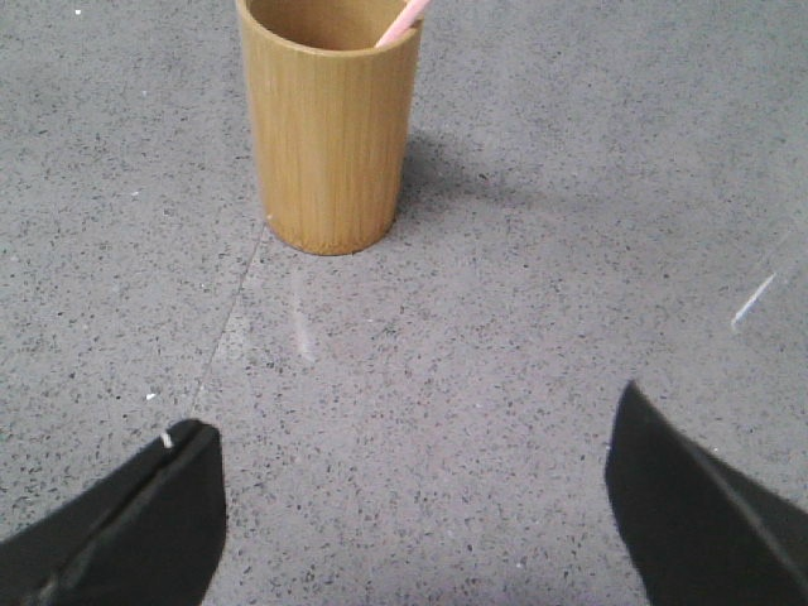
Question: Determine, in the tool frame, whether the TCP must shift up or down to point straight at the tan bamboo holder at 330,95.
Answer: up

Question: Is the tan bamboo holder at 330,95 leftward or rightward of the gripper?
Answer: left

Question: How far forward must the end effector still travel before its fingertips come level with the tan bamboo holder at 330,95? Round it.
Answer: 0.18 meters

